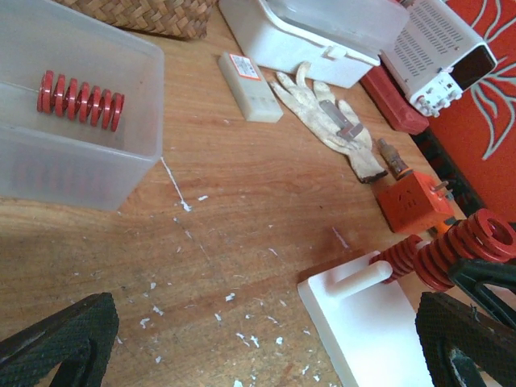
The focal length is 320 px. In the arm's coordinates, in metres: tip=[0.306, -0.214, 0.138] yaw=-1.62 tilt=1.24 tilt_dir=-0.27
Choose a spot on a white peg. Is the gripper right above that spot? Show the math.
White peg: at (359, 280)
Spot straight below the gripper: (148, 381)
Gap right in the image ≈ 0.130 m
Gap up in the image ≈ 0.075 m
Image right, in the arm's axes = (cos(yaw), sin(yaw)) = (cos(-1.62), sin(-1.62)) = (-0.049, -0.999)
Image up, in the arm's axes = (-sin(yaw), cos(yaw)) = (0.999, -0.049)
Move = gap right × image right + gap up × image up = 0.130 × (-0.049, -0.999) + 0.075 × (0.999, -0.049) = (0.069, -0.134) m
Goal = tip + move = (0.306, -0.214) + (0.069, -0.134) = (0.375, -0.348) m
Length of the move = √(0.069² + (-0.134)²) = 0.151 m
Lined up (within 0.02 m)? 0.151 ≥ 0.02, so no
